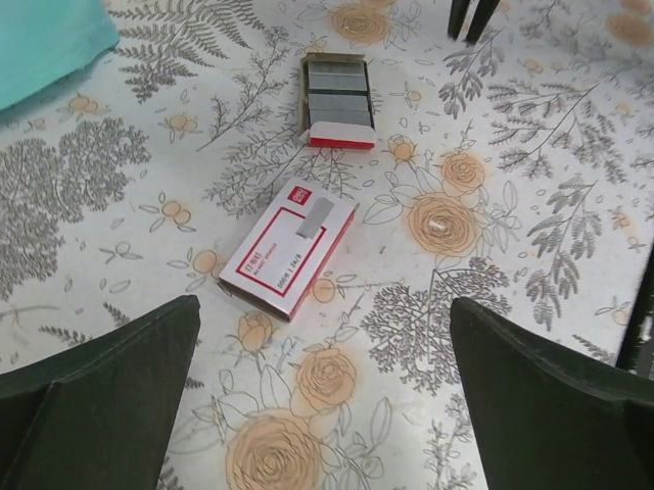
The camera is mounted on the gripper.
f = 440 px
Euclidean distance, fingertips → the small box @ <271, 271>?
A. 1.8 cm B. 4.2 cm C. 6.4 cm D. 2.8 cm
C. 6.4 cm
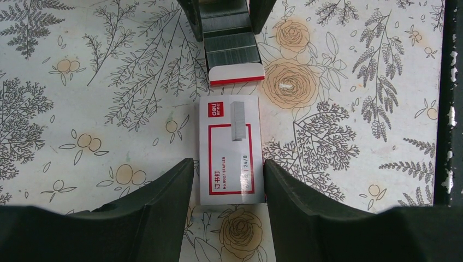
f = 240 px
Euclidean distance, fingertips → the small box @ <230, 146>?
A. 1.2 cm B. 2.6 cm
A. 1.2 cm
